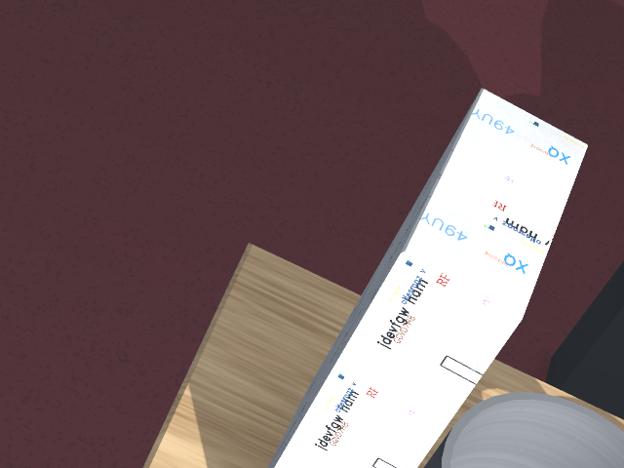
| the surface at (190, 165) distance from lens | 6.7 ft |
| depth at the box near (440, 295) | 1.5 ft |
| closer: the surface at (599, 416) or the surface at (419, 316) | the surface at (419, 316) |
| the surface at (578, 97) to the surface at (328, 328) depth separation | 5.8 ft |
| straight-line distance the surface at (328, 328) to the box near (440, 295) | 0.7 ft |
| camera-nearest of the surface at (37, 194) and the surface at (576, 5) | the surface at (37, 194) |
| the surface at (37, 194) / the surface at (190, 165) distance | 0.7 ft |
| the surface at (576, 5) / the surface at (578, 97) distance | 0.8 ft |
